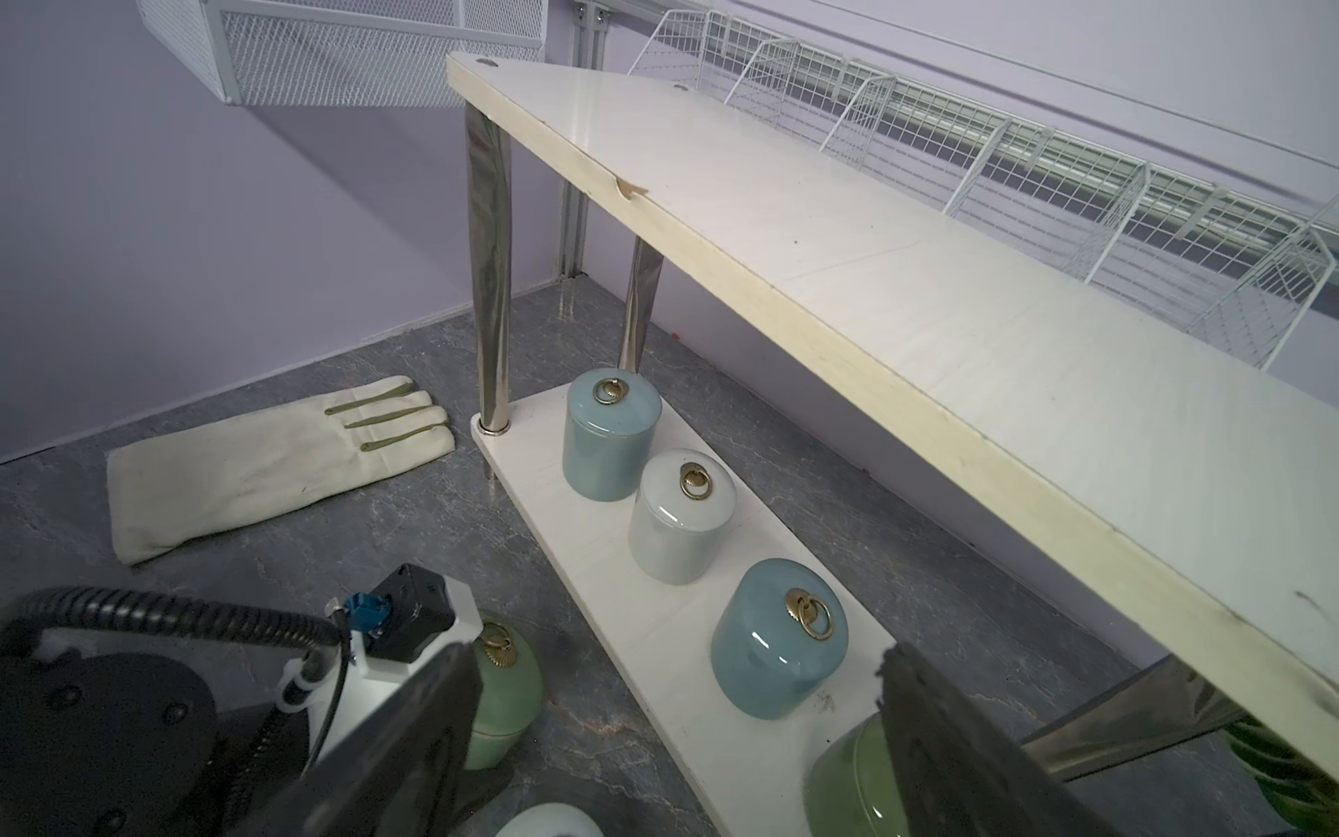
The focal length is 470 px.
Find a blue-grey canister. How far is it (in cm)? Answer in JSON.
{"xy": [611, 441], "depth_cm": 37.4}
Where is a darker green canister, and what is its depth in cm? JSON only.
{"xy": [844, 787], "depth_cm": 26.0}
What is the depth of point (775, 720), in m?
0.330
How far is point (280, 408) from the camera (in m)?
0.480
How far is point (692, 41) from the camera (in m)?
0.561
